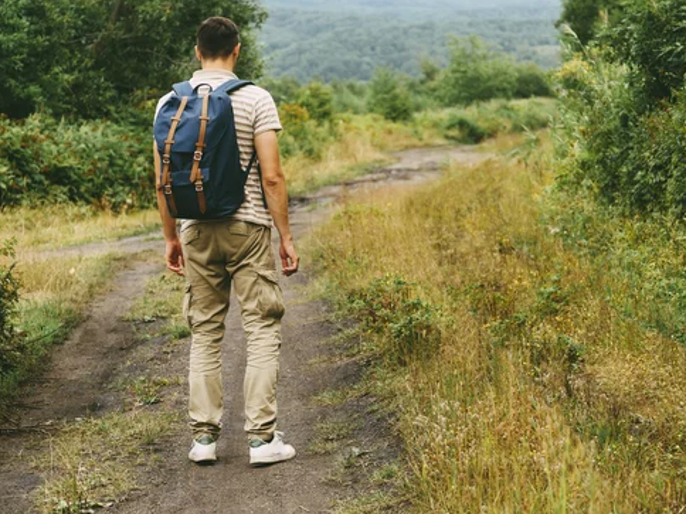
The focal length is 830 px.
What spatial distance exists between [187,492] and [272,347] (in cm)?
88

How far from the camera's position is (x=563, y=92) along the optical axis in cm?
1239

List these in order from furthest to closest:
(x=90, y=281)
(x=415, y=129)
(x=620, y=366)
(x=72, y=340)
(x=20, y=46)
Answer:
(x=415, y=129) > (x=20, y=46) > (x=90, y=281) > (x=72, y=340) > (x=620, y=366)

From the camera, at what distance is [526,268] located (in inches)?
309

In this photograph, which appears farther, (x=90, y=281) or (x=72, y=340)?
(x=90, y=281)

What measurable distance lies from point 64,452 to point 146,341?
268 cm

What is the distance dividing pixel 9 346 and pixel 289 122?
2027 centimetres

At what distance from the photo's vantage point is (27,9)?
19097 millimetres

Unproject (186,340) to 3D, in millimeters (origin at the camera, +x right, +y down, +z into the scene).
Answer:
(-1391, 743, 7457)

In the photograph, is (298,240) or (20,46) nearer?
(298,240)

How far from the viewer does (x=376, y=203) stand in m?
12.2

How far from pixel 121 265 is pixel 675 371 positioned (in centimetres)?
800

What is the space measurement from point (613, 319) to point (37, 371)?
4.53 metres

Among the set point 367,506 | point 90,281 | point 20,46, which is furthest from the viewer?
point 20,46

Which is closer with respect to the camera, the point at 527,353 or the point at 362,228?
the point at 527,353

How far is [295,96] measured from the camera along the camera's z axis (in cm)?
3274

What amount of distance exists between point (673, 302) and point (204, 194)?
155 inches

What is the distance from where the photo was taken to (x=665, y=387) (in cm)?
480

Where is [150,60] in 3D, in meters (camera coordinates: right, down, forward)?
(-4.89, -5.02, 21.31)

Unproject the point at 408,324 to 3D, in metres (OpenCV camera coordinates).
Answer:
(0.47, 0.49, 5.97)

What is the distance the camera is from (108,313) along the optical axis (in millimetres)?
8728

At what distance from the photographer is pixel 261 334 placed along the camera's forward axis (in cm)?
467

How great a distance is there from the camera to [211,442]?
185 inches
